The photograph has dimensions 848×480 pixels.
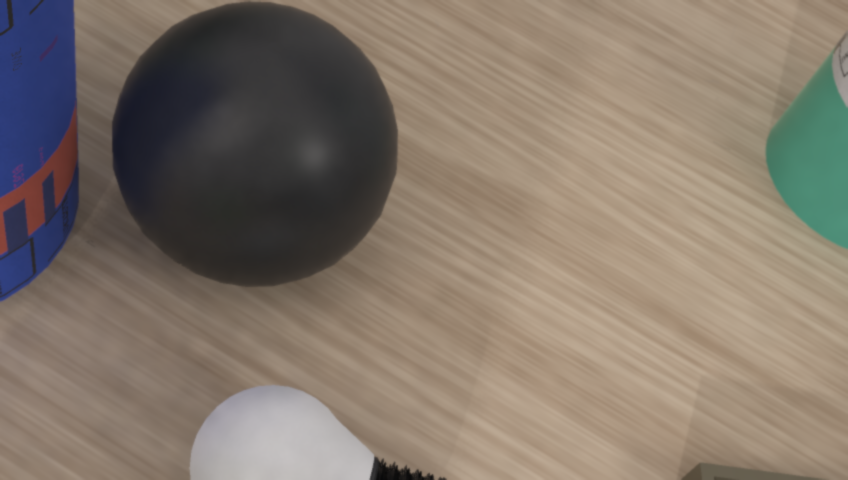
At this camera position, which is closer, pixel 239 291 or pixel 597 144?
pixel 239 291

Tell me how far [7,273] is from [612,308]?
0.509ft

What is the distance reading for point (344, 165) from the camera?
0.233m

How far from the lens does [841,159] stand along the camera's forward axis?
12.34 inches

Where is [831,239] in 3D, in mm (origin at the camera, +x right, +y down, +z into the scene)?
(124, 0, 331)

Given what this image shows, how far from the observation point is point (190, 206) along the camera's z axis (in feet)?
0.752

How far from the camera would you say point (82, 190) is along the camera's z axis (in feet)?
0.913

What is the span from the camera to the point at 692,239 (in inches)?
12.55

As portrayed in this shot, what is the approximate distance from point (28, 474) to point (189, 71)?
94 millimetres

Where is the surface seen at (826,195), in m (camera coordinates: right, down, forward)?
(0.120, -0.013, 0.323)

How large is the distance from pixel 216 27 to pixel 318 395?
0.090 m

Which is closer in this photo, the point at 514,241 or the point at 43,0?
the point at 43,0

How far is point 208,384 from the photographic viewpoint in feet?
0.842

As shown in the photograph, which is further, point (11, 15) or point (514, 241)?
point (514, 241)

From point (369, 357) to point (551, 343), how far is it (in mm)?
50

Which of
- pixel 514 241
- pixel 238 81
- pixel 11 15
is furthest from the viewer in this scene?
pixel 514 241

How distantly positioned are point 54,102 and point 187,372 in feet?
0.239

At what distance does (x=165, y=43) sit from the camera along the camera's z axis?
23.8 cm

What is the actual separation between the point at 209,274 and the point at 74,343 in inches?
1.49

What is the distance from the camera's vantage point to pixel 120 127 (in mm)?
238

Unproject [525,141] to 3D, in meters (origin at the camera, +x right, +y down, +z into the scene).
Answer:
(0.030, -0.029, 0.325)

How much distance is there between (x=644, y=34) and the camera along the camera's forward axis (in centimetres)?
36.5

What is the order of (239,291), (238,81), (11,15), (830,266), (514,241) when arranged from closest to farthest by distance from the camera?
1. (11,15)
2. (238,81)
3. (239,291)
4. (514,241)
5. (830,266)
